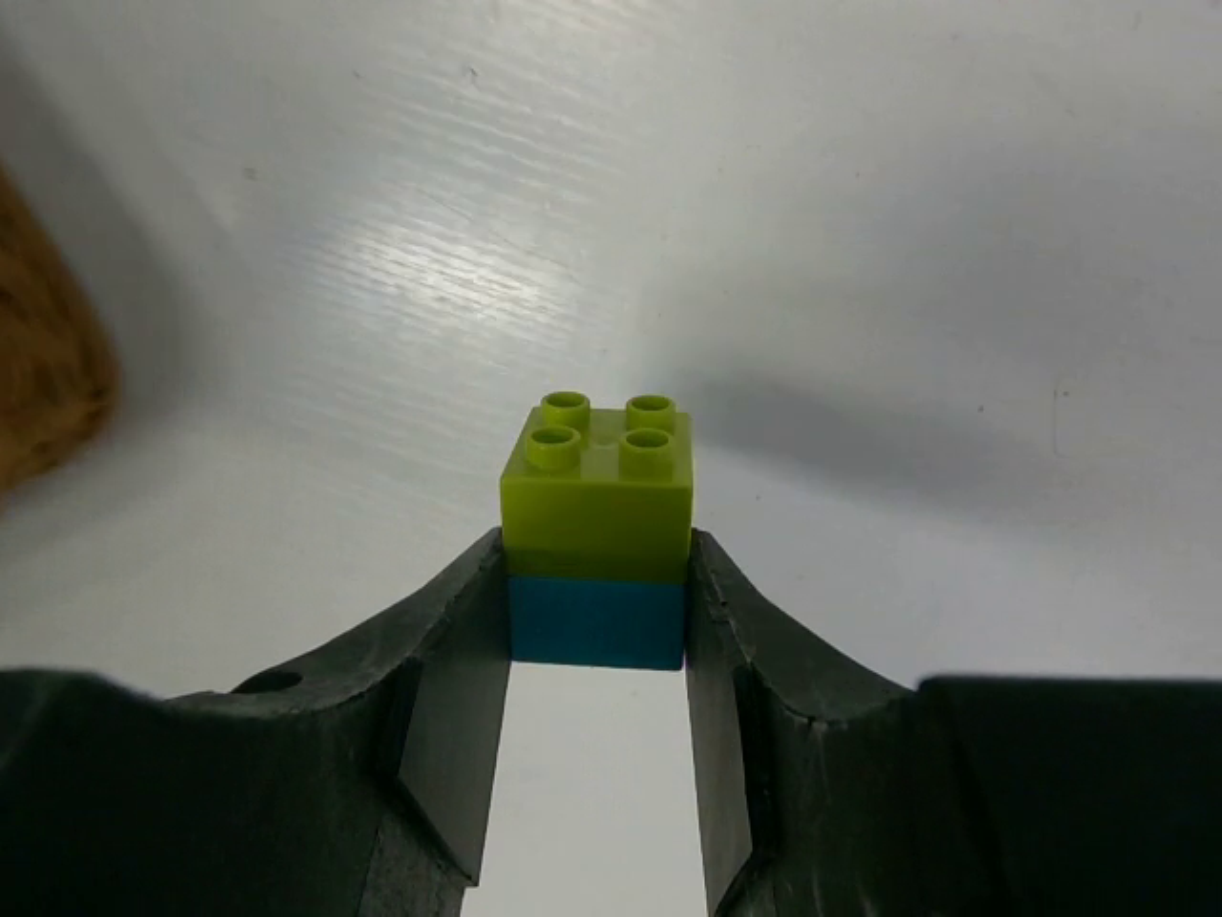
Prompt: Could you estimate how far the green lego at pixel x=596, y=482 is from the camera? Tell me briefly.
Response: 12.1 centimeters.

Prompt: From the camera, how far is the wicker tray at pixel x=58, y=358? Answer in a sentence.
Response: It's about 19.8 centimeters away.

Prompt: Please work out how wide the green lego at pixel x=596, y=482 is. Tell me briefly.
Response: 3.1 centimeters or so.

